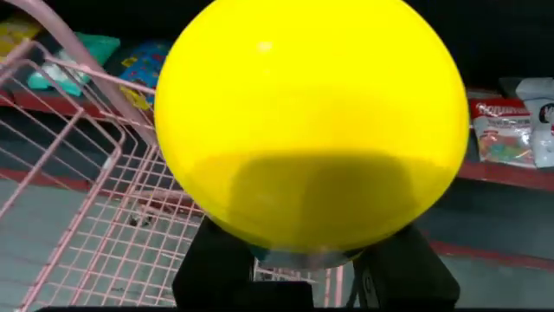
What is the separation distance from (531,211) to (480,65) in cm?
62.7

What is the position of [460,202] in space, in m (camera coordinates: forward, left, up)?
(0.998, -0.644, -0.147)

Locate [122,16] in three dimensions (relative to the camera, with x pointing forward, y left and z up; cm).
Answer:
(72.6, 40.0, 37.3)

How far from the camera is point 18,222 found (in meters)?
0.993

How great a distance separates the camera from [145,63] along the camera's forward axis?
0.699 m

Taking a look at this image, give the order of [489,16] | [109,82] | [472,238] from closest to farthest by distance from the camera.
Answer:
1. [109,82]
2. [489,16]
3. [472,238]

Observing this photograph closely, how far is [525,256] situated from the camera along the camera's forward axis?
932 millimetres

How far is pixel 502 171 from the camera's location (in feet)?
2.041

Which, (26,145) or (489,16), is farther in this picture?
(26,145)

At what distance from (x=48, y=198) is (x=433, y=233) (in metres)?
1.379

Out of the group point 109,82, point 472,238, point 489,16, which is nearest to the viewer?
point 109,82

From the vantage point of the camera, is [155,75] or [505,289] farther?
[505,289]

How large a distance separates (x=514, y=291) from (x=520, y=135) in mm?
672

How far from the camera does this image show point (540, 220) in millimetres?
990

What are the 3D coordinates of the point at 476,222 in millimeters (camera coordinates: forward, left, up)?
(971, -683, -212)

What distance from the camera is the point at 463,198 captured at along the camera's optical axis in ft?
3.298

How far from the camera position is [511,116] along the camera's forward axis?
2.087ft

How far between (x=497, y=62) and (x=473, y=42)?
0.348 feet

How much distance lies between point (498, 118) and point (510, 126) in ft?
0.099

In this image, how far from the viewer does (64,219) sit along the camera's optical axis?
1004 millimetres

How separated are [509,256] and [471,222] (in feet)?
0.483

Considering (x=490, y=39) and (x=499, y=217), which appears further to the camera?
(x=499, y=217)

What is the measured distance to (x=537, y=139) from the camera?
24.89 inches
